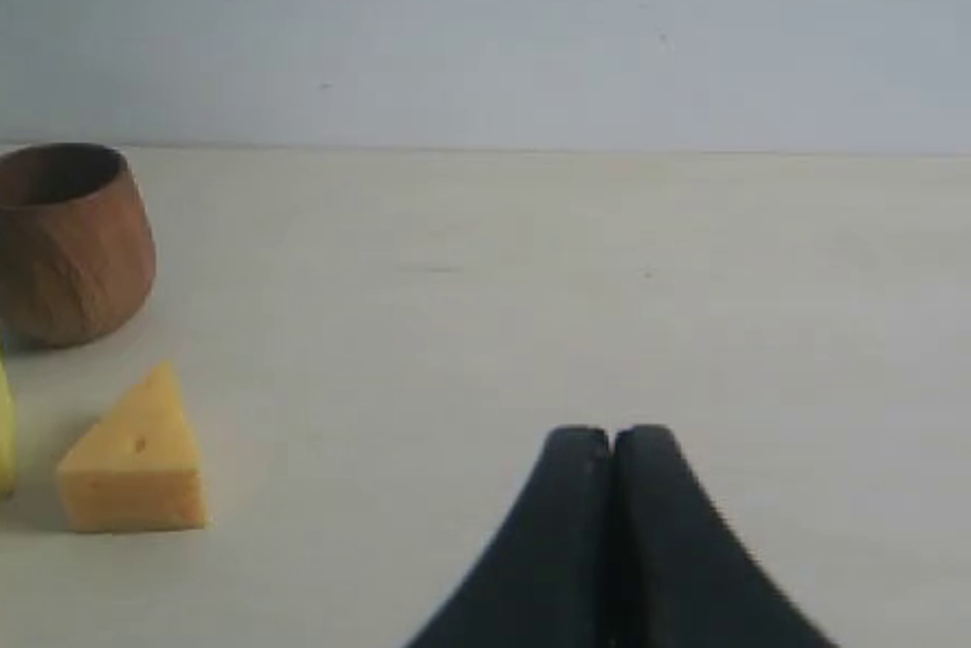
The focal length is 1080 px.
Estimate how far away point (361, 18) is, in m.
0.66
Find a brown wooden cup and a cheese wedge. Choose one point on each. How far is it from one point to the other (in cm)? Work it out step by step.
Brown wooden cup: pixel (60, 227), depth ~ 47.3 cm
Cheese wedge: pixel (128, 477), depth ~ 39.9 cm
Difference across the image ~ 10.9 cm
Depth difference = 47.3 - 39.9 = 7.4 cm
Total distance = sqrt(difference across the image**2 + depth difference**2) = sqrt(10.9**2 + 7.4**2) = 13.2 cm
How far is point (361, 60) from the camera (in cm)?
67.3
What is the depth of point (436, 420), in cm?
47.5
